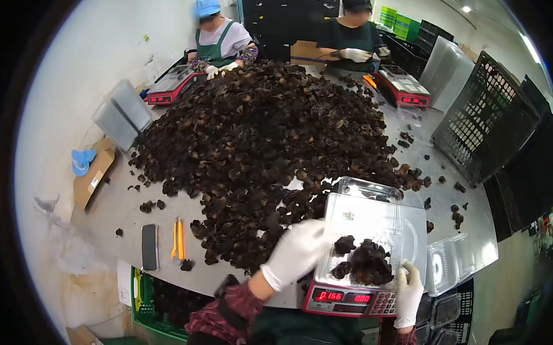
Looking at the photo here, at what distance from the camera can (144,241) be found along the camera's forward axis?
1.584 ft

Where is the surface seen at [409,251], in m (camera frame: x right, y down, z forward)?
(0.329, 0.195, 0.331)

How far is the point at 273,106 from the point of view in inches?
23.46

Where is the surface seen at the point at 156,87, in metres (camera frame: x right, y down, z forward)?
(-0.803, -0.564, 0.911)

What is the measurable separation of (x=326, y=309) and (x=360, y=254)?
0.172 meters

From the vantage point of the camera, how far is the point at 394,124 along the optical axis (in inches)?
28.76

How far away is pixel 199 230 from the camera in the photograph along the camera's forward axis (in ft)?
1.662

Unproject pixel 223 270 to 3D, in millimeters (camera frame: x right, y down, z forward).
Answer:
(-154, 272, 441)

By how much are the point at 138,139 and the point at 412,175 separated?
134.4 cm

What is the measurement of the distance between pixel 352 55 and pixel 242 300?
3.652ft

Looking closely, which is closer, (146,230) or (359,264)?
(359,264)

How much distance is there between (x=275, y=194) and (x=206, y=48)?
1.295m

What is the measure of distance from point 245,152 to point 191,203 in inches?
10.11

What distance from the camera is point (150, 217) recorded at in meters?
0.551

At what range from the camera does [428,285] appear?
0.314m

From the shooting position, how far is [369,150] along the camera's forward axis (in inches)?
23.46

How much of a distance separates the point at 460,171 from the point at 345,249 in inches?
32.00

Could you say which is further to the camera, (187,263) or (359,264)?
(187,263)

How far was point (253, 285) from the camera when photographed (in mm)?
283

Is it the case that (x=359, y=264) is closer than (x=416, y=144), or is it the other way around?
(x=359, y=264)

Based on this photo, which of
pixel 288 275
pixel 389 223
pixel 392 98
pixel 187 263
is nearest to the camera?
pixel 288 275

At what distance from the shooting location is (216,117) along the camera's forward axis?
605mm

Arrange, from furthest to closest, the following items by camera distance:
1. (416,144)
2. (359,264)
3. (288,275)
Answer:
1. (416,144)
2. (359,264)
3. (288,275)
